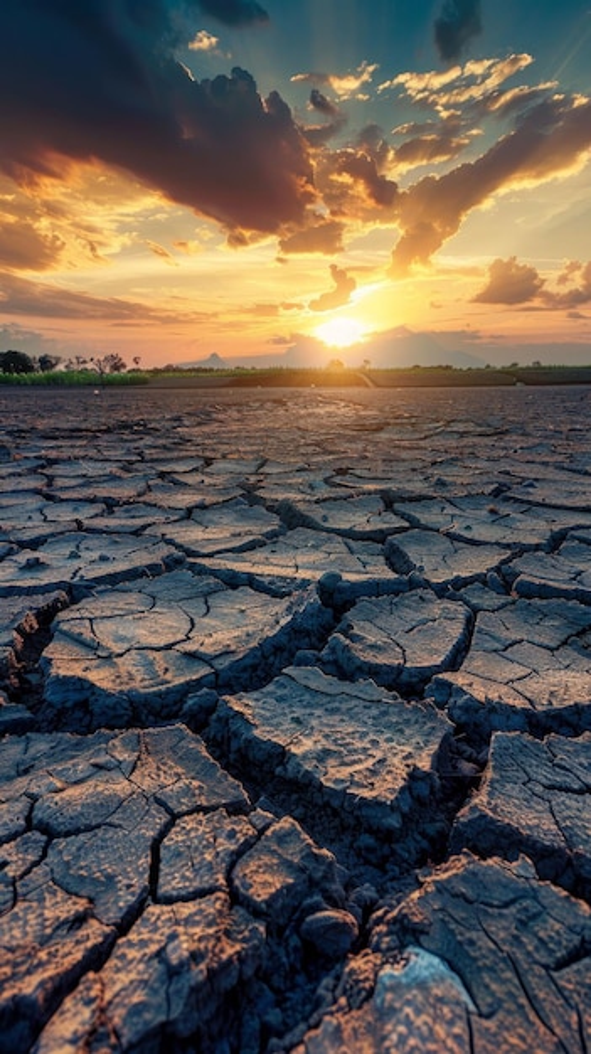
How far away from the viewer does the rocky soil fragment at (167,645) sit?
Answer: about 90.8 centimeters
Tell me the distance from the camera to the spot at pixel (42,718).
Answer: about 78.4 centimeters
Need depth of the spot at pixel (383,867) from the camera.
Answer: about 60.3 centimeters
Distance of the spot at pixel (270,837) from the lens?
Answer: about 60.0 centimeters
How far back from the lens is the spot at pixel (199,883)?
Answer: about 55.8 centimeters
